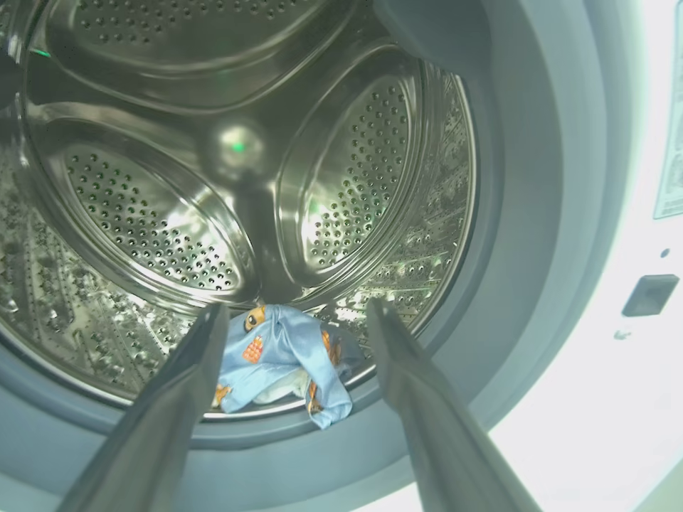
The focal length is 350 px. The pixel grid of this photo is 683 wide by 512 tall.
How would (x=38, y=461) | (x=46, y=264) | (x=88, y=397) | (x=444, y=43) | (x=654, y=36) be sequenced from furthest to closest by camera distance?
1. (x=46, y=264)
2. (x=88, y=397)
3. (x=38, y=461)
4. (x=444, y=43)
5. (x=654, y=36)

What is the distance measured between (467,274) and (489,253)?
0.076 ft

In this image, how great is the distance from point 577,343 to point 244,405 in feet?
0.702

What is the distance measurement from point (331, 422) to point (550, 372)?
0.140 m

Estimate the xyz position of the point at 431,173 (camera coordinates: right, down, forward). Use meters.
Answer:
(0.120, -0.113, 0.484)

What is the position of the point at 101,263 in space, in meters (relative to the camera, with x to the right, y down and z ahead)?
(-0.344, 0.011, 0.464)

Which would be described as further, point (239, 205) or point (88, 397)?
point (239, 205)

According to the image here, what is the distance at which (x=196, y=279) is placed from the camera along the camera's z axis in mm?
528

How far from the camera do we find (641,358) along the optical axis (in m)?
0.202

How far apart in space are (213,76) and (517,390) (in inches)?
16.62

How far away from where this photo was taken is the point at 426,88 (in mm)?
443

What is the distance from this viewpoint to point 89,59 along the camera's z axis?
35.7cm

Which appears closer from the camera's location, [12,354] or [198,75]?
[12,354]

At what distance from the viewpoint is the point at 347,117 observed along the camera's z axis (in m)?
0.455

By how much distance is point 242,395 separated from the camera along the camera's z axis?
0.257m

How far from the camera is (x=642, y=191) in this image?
0.151 meters

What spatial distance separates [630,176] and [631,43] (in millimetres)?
52

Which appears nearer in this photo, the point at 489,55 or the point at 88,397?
the point at 489,55

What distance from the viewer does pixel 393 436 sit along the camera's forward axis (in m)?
0.221

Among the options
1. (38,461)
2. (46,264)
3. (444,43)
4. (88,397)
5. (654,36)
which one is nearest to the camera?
(654,36)

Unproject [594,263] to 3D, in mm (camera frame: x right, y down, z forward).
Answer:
(111, 3, 162)

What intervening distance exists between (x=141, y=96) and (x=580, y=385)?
0.488 metres

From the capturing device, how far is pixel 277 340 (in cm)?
25.9
